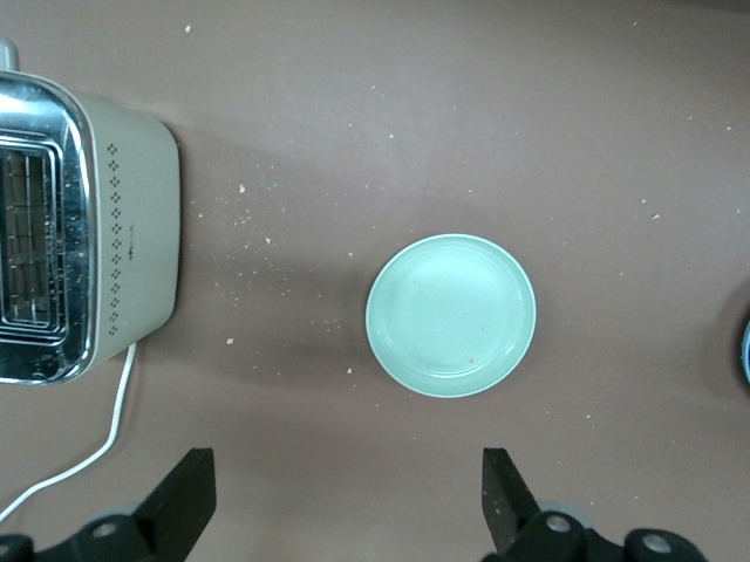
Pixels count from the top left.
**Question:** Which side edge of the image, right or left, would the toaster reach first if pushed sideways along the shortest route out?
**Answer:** left

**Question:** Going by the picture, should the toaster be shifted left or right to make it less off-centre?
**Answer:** right

